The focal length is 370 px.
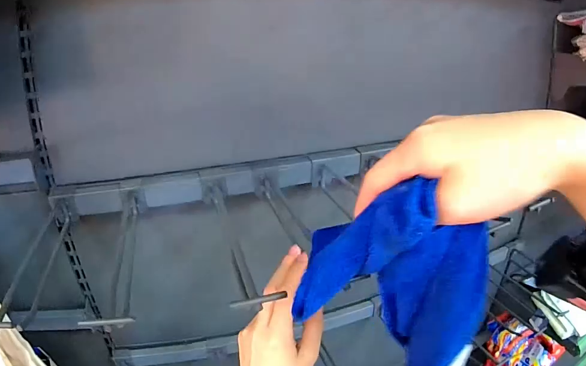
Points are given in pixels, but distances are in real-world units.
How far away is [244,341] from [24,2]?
1.393ft

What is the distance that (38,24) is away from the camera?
31.2 centimetres

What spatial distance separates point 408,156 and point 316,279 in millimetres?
85

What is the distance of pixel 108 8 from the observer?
33.2 centimetres

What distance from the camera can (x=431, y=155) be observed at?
0.549ft

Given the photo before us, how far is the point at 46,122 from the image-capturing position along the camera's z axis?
0.364 metres

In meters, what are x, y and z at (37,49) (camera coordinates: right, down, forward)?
(-0.289, -0.142, 0.324)

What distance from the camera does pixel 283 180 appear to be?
1.489ft

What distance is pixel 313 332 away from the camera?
1.016 ft

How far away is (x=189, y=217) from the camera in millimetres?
454

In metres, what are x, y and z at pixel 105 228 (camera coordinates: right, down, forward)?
(-0.246, 0.065, 0.442)

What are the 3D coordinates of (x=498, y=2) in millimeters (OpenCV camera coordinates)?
(334, -278, 474)

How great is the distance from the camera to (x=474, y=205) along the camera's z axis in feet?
0.507

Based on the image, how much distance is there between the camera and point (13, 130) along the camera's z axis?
352 millimetres
